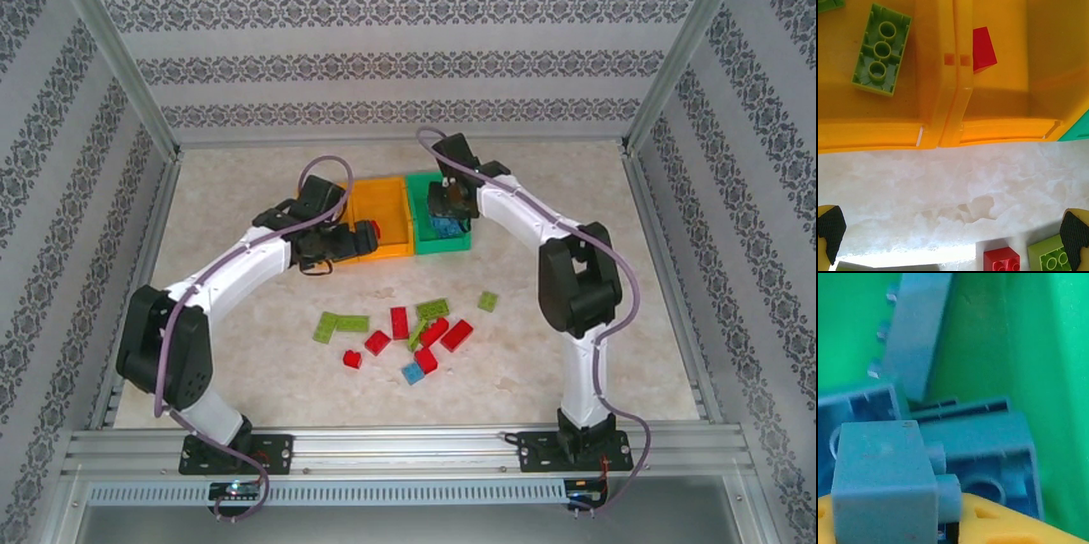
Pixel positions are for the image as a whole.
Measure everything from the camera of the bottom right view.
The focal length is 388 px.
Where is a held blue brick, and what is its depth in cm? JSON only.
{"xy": [882, 493], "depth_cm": 6.8}
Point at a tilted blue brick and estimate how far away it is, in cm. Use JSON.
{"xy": [920, 310], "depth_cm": 15.2}
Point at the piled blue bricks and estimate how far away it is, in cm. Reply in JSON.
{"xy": [989, 459], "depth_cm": 11.4}
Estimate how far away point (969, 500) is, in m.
0.085
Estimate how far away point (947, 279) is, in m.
0.152
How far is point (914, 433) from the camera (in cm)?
9.0
